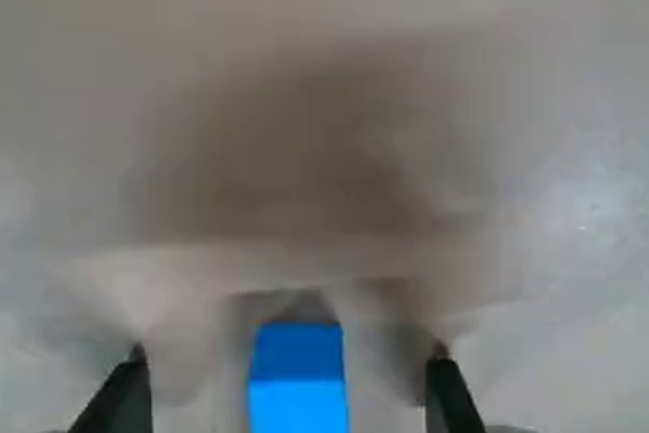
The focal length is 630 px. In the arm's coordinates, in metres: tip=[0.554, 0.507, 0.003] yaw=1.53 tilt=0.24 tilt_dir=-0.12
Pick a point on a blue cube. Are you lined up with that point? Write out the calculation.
Blue cube: at (296, 388)
Spot straight below the gripper: (292, 376)
Gap right in the picture ≈ 0.003 m
Gap up in the picture ≈ 0.020 m
Picture right, in the arm's axes = (cos(yaw), sin(yaw)) = (cos(1.53), sin(1.53)) = (0.041, 0.999)
Picture up, in the arm's axes = (-sin(yaw), cos(yaw)) = (-0.999, 0.041)
Move = gap right * picture right + gap up * picture up = 0.003 * (0.041, 0.999) + 0.020 * (-0.999, 0.041) = (-0.020, 0.004) m
New position = tip + move = (0.554, 0.507) + (-0.020, 0.004) = (0.534, 0.511) m
Length of the move = sqrt((-0.020)^2 + 0.004^2) = 0.02040 m
Lined up (within 0.02 m)? 0.02040 >= 0.02, so no
